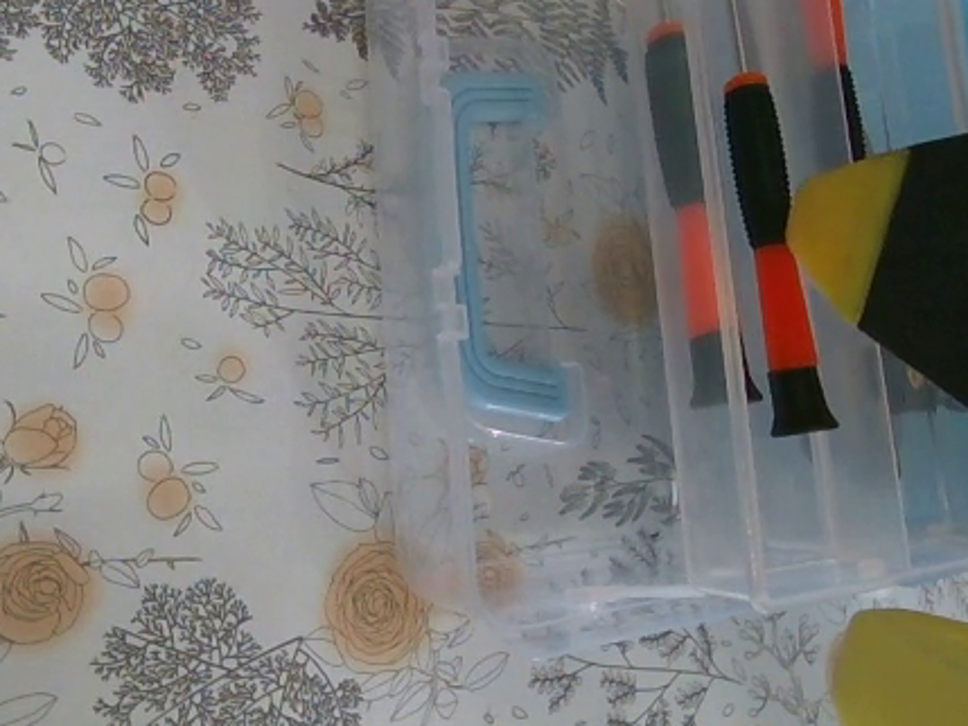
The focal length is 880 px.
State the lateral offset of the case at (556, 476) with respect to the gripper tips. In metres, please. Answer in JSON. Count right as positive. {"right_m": 0.062}
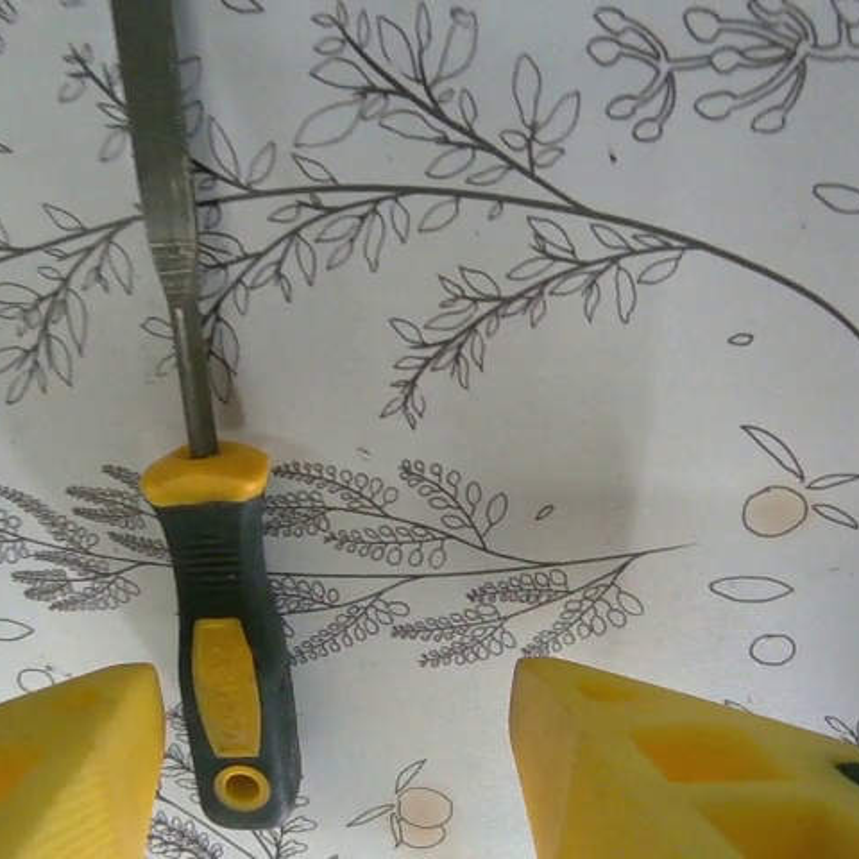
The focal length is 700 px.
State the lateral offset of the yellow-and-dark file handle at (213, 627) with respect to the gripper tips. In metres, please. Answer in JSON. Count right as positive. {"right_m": -0.018}
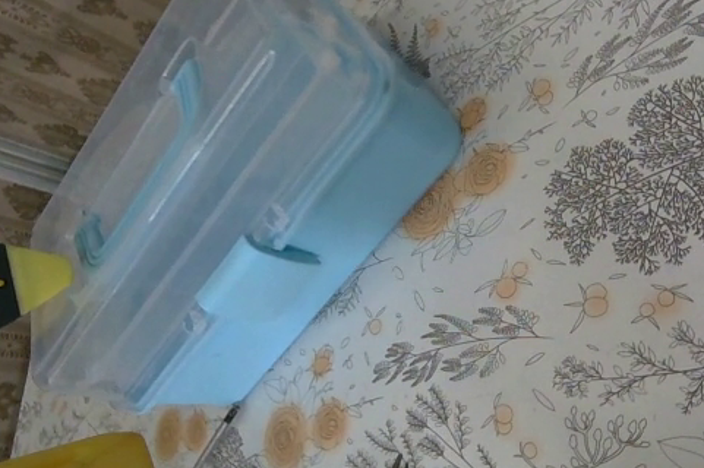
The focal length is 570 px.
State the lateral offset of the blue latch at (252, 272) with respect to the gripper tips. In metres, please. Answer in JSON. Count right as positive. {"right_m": -0.091}
